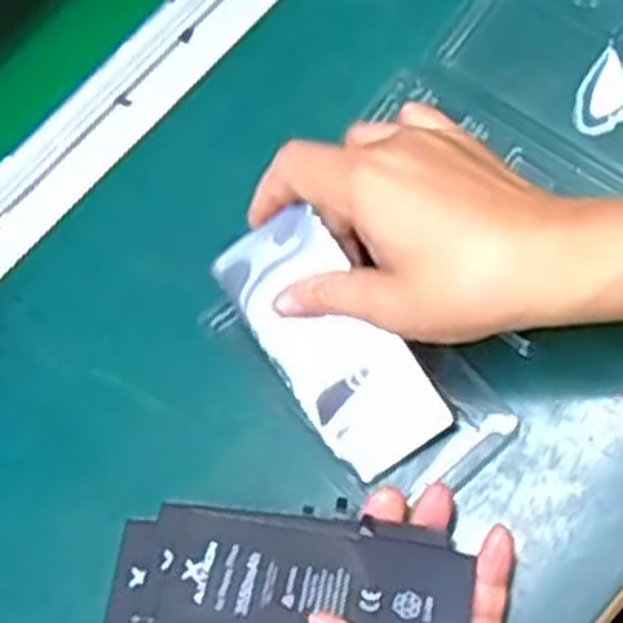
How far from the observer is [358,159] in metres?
0.381

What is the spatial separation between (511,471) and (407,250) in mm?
109

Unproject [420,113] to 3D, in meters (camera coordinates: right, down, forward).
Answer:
(0.045, -0.081, 0.429)

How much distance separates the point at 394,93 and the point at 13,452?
0.753 ft

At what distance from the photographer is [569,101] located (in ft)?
1.520

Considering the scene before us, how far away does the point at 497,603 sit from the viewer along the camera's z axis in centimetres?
38.3

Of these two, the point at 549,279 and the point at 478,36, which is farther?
the point at 478,36

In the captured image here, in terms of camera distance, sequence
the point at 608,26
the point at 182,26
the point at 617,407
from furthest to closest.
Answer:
1. the point at 182,26
2. the point at 608,26
3. the point at 617,407

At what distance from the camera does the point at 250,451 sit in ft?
1.470

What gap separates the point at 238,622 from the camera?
0.368 metres

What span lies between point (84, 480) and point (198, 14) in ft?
0.757

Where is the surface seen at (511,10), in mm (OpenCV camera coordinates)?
(92, -138, 479)

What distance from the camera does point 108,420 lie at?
46.3 cm

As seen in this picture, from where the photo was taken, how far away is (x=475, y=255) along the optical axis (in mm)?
370

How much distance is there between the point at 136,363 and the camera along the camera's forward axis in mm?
465

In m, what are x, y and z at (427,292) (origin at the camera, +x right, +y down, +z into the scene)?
(0.042, -0.007, 0.379)

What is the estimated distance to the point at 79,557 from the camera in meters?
0.450

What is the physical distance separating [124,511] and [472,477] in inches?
5.85

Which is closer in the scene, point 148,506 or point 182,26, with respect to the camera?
point 148,506

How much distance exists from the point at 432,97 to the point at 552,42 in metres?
0.062

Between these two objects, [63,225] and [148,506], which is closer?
[148,506]

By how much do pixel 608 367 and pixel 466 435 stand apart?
0.066m

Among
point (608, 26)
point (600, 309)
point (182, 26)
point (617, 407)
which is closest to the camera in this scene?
point (600, 309)
